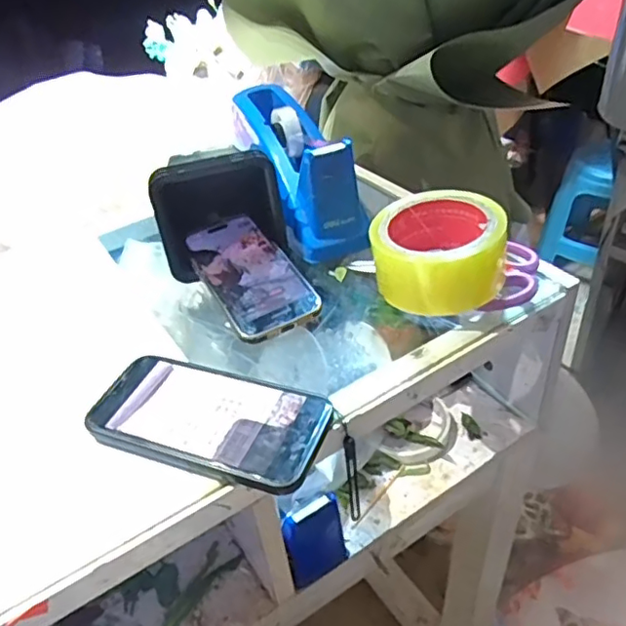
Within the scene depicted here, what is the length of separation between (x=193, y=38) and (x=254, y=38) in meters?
0.80

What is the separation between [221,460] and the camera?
0.36m

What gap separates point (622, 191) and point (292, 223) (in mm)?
542

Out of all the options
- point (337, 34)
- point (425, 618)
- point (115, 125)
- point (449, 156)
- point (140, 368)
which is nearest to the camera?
point (140, 368)

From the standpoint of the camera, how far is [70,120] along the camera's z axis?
3.406 ft

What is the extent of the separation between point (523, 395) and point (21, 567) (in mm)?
443

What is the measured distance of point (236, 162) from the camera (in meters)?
0.49

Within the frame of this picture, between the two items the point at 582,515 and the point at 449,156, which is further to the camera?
the point at 582,515

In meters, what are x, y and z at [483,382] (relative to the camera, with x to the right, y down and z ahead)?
(0.178, 0.073, 0.620)

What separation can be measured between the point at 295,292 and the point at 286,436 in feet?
0.48

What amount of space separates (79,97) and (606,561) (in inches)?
47.24

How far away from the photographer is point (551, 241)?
1727mm

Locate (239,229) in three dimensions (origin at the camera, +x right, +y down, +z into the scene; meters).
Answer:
(-0.068, -0.077, 0.546)

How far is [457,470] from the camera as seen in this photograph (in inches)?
21.58

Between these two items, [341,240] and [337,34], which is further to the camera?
[337,34]

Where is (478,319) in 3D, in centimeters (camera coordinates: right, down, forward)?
(12.7, 0.5, 45.6)

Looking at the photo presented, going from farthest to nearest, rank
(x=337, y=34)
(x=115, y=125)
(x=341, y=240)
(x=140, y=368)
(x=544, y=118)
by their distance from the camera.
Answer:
1. (x=544, y=118)
2. (x=115, y=125)
3. (x=337, y=34)
4. (x=341, y=240)
5. (x=140, y=368)

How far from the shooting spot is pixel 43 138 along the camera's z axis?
0.99 m

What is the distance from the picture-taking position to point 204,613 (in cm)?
47.0

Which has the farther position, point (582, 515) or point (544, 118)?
point (544, 118)

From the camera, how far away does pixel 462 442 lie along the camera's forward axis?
570 mm

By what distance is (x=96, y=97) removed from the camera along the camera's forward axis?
1.08m

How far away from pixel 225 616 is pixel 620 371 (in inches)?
30.43
